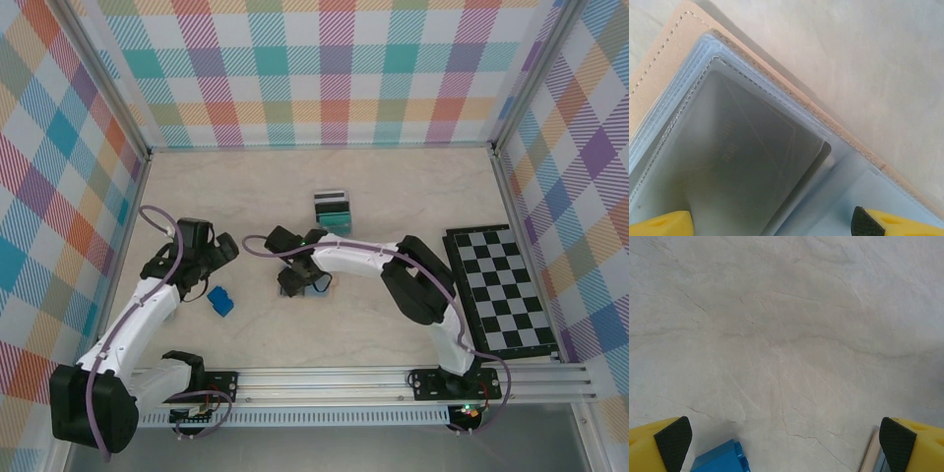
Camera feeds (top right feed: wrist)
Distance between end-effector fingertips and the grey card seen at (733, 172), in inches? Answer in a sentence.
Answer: The separation between the fingertips and the grey card seen at (733, 172) measures 1.0 in.
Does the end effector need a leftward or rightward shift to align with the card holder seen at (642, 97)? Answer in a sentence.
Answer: In the photo, the card holder seen at (642, 97) is found to the left of the gripper.
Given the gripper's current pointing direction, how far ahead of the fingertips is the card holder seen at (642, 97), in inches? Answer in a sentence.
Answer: Along where the gripper points, the separation between its tips and the card holder seen at (642, 97) is 0.7 in.
